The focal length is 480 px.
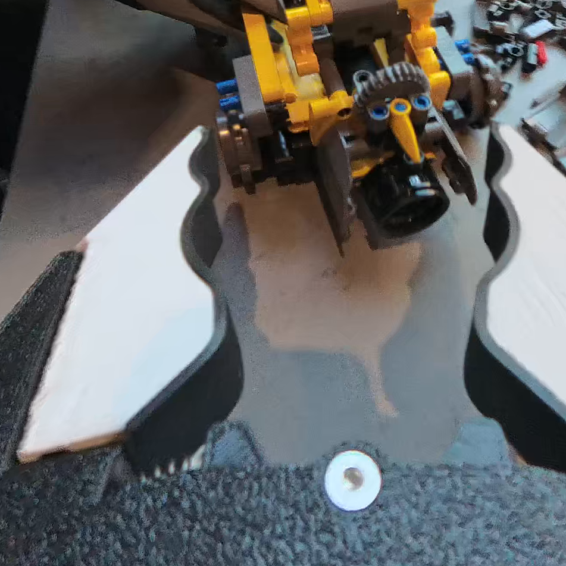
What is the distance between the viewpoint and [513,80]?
228mm

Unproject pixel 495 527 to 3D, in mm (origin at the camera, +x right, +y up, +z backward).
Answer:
(22, -23, -52)

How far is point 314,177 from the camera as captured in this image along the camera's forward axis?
0.689ft

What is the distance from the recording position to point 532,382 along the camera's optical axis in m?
0.066

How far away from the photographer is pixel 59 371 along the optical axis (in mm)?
77

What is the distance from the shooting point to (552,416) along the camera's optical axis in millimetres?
64

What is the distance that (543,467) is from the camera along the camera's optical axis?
0.070 m

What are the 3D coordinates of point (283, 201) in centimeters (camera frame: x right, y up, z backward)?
(0.2, 4.0, -21.7)

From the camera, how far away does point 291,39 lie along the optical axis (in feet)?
0.532

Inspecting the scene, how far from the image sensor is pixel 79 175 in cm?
23.0

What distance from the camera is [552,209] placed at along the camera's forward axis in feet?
0.296
